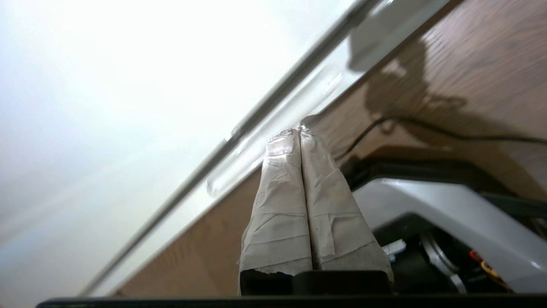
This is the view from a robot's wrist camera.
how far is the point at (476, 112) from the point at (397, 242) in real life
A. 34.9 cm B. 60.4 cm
A.
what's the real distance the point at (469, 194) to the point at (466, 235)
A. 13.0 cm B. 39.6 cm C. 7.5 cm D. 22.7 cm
C.
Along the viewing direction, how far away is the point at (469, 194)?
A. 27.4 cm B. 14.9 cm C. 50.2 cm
C.
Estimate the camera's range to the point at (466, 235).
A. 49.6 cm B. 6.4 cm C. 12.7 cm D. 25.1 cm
A.
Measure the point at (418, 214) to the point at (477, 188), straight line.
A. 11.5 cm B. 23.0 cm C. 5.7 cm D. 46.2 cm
A.
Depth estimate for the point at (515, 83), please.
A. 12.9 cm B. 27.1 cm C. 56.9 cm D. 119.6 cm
C.
